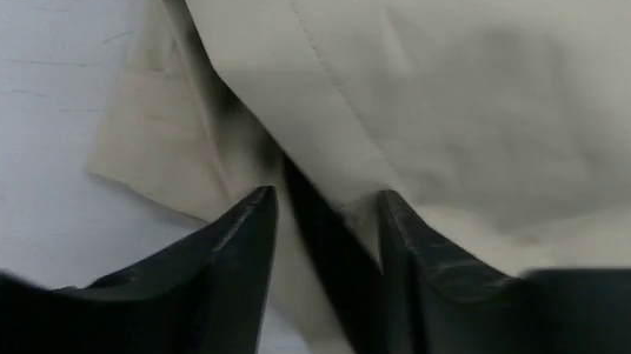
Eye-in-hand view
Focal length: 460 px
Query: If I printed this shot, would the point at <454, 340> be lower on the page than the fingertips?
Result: Yes
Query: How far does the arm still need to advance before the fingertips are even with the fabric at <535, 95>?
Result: Approximately 26 millimetres
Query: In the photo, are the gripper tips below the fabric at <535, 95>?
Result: Yes
